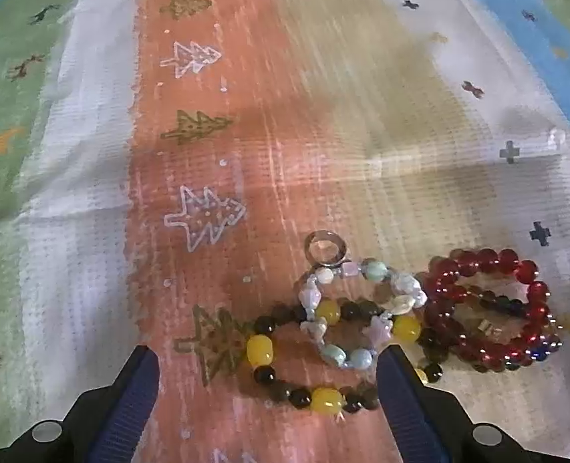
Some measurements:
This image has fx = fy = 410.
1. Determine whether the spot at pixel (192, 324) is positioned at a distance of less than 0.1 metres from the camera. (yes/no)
no
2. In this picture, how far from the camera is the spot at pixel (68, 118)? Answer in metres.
Somewhere near 0.241 metres.
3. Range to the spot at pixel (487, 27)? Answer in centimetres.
29.9 centimetres.
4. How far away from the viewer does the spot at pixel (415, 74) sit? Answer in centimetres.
I'd estimate 26.1 centimetres.
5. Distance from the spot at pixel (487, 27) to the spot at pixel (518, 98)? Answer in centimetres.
Approximately 9.3 centimetres.
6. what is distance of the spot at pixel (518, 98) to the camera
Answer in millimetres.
Maybe 257 millimetres.
